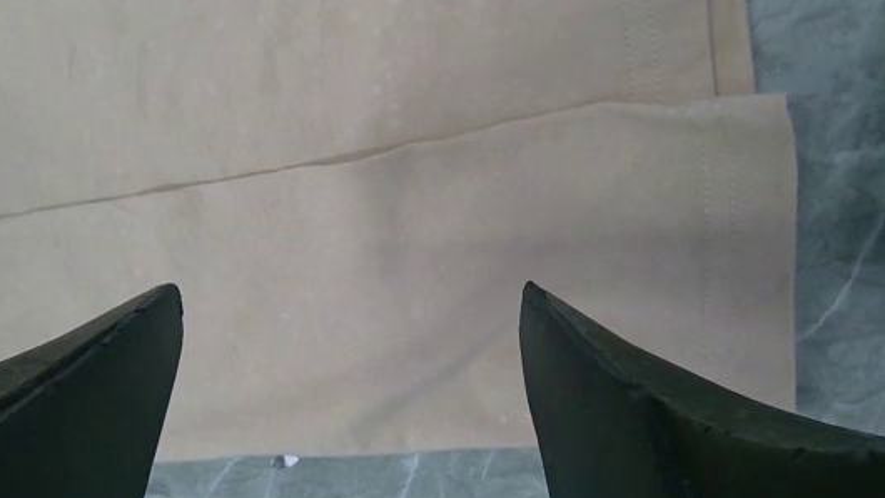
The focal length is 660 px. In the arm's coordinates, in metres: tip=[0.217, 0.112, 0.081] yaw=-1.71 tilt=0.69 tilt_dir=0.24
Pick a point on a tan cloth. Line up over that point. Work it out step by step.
Tan cloth: at (351, 291)
Going straight down, the gripper lands at: (421, 227)
Gap right in the picture ~ -0.025 m
Gap up in the picture ~ -0.025 m
Picture right, in the arm's axes = (cos(yaw), sin(yaw)) = (cos(-1.71), sin(-1.71)) = (-0.139, -0.990)
Picture up, in the arm's axes = (-sin(yaw), cos(yaw)) = (0.990, -0.139)
Move = gap right * picture right + gap up * picture up = -0.025 * (-0.139, -0.990) + (-0.025) * (0.990, -0.139) = (-0.021, 0.028) m
Goal = tip + move = (0.217, 0.112) + (-0.021, 0.028) = (0.196, 0.140) m
Distance to move = sqrt((-0.021)**2 + 0.028**2) = 0.035 m
Lined up before the move (within 0.02 m)? 0.035 >= 0.02, so no
